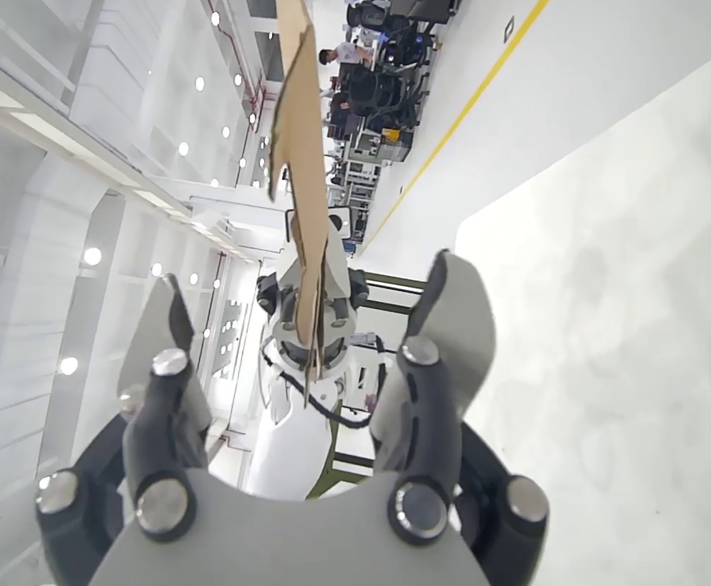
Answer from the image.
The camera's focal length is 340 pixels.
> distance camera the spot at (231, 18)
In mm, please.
about 5525 millimetres
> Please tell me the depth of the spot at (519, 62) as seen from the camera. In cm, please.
about 168.2 centimetres
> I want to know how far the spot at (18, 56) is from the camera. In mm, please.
about 2552 millimetres
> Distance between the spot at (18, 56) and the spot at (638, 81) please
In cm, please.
about 469.1 centimetres
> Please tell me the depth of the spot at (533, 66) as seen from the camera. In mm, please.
about 1566 millimetres
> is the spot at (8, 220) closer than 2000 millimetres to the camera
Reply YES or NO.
NO
